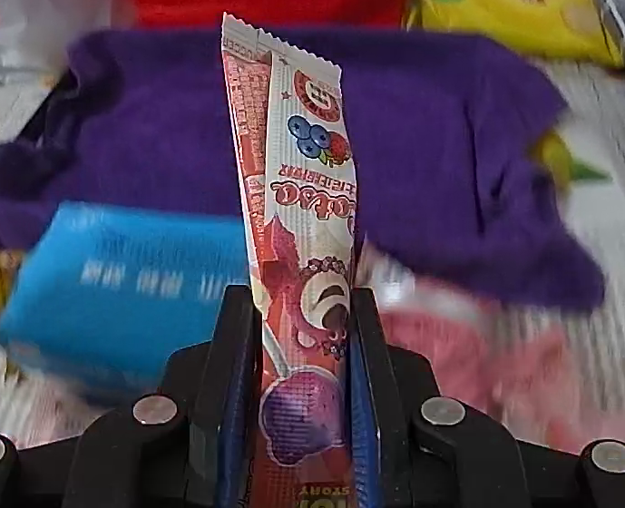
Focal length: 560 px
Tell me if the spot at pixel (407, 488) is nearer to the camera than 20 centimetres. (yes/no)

Yes.

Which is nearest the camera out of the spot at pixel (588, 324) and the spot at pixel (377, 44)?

The spot at pixel (588, 324).

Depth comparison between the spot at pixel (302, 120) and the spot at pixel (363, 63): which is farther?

The spot at pixel (363, 63).

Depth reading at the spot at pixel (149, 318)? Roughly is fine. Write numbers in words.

Twenty-two centimetres.

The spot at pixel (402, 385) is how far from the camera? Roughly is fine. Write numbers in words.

Nine centimetres.

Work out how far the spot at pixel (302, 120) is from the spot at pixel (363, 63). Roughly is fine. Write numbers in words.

Thirty centimetres.

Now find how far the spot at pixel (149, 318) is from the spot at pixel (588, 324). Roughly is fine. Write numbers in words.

Twenty-two centimetres.

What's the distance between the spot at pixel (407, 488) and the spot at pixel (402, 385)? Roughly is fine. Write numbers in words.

Two centimetres.

